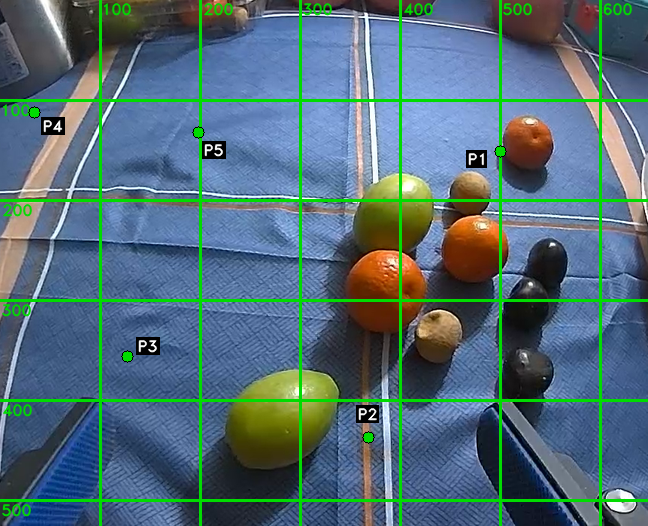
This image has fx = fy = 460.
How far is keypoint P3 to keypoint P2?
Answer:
12.7 cm
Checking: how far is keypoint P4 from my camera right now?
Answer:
32.2 cm
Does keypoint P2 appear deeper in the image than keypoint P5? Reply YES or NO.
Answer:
NO
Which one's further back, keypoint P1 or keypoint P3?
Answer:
keypoint P1
